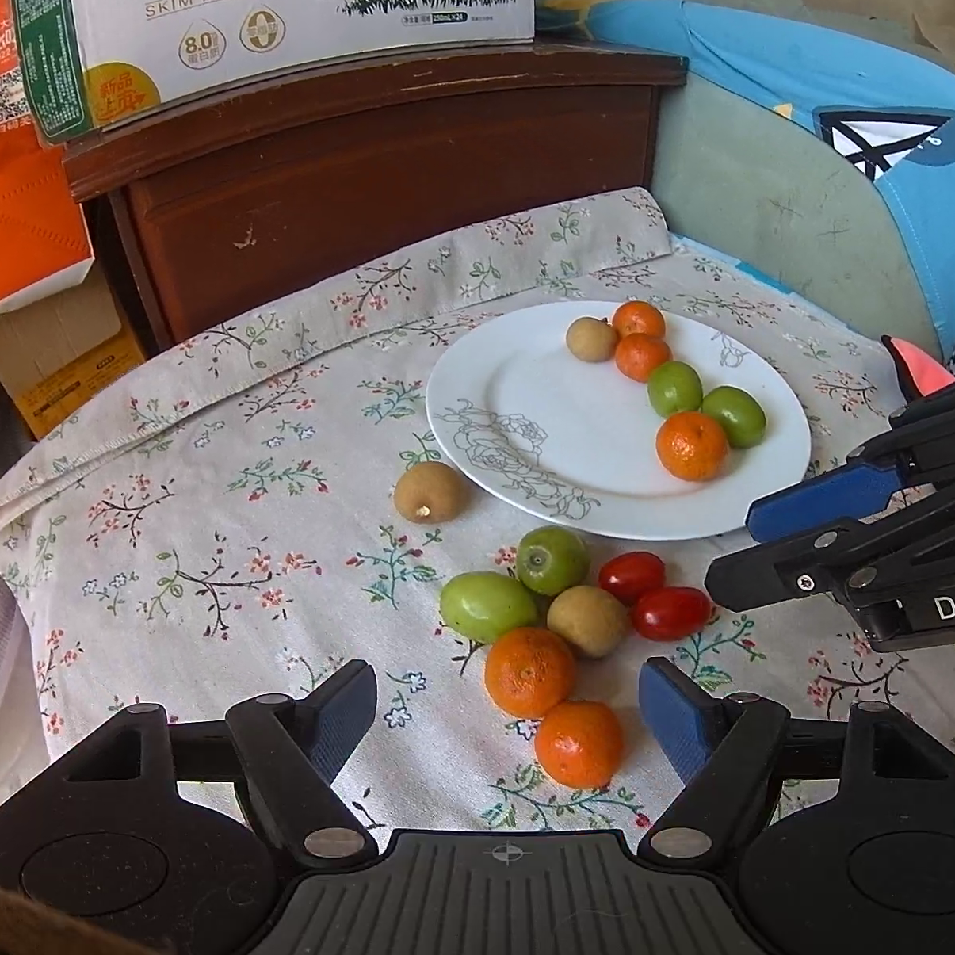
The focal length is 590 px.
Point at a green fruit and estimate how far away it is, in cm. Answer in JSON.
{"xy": [484, 604], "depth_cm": 21.2}
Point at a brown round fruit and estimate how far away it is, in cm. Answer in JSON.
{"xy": [431, 493], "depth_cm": 24.9}
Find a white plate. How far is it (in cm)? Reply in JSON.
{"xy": [555, 433], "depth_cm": 29.7}
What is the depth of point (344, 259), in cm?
36.8
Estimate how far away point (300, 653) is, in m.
0.222
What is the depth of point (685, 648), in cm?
22.2
